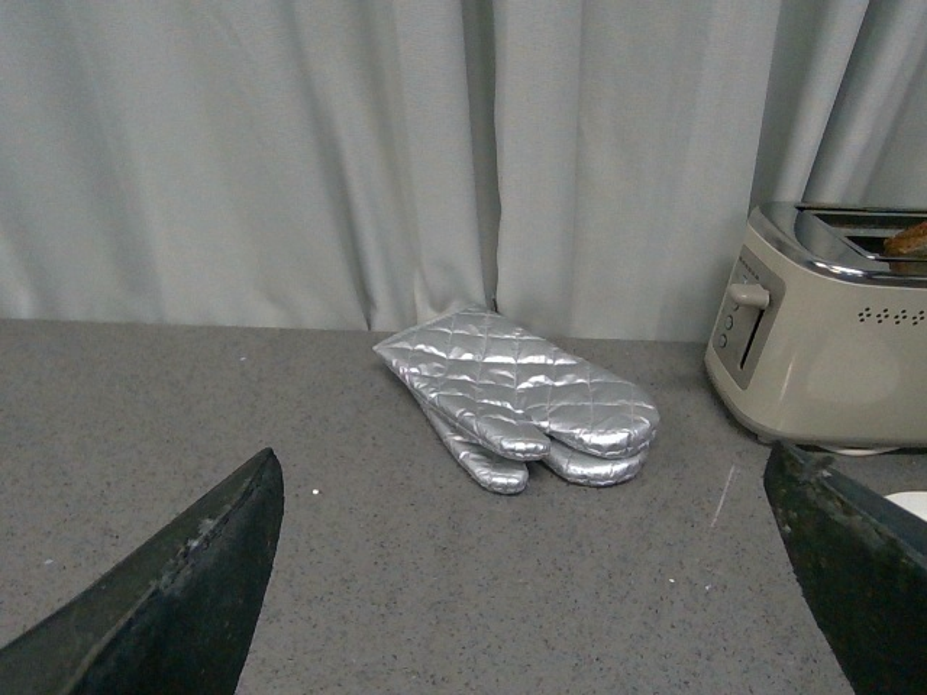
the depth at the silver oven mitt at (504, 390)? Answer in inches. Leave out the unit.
22
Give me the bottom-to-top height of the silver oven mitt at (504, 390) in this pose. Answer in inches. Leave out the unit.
2
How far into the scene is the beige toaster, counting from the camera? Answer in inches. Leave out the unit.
18
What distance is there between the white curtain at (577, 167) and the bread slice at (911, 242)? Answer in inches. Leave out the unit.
12
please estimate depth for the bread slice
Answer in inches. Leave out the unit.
18
